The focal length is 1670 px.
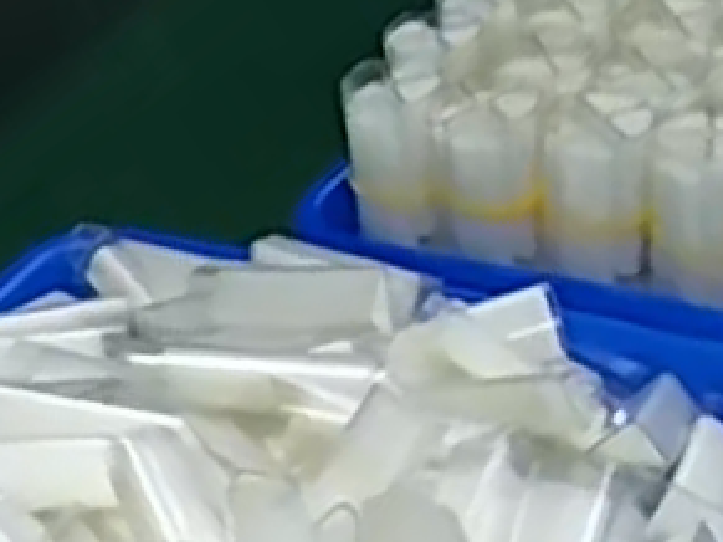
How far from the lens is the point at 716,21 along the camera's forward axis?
0.585m

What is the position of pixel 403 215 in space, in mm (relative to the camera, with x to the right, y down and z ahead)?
(15, -19, 584)

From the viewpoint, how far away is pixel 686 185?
524 millimetres

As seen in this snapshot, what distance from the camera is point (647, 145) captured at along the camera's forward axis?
528 mm

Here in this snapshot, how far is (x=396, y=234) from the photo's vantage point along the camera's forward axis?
590mm

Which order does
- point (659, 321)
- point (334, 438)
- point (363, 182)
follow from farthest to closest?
point (363, 182) → point (659, 321) → point (334, 438)

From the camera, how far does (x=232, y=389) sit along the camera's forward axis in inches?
17.09

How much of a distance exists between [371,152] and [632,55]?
0.096 meters

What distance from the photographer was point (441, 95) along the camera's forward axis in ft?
1.862

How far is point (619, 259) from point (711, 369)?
0.168 feet

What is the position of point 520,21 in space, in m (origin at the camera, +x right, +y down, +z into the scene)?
(0.057, -0.090, 0.603)

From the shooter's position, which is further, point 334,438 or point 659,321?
point 659,321

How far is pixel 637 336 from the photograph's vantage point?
53.6 centimetres

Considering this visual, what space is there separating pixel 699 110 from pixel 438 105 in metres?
0.087

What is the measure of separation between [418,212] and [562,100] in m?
0.064

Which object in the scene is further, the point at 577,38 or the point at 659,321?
the point at 577,38

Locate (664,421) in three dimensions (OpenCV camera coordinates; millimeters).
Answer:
(92, 46, 504)

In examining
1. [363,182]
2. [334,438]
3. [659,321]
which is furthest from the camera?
[363,182]

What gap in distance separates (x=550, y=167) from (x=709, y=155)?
55 mm

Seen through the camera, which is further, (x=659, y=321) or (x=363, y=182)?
(x=363, y=182)

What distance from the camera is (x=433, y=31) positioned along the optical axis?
60.5 centimetres

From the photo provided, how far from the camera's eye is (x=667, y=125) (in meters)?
0.540
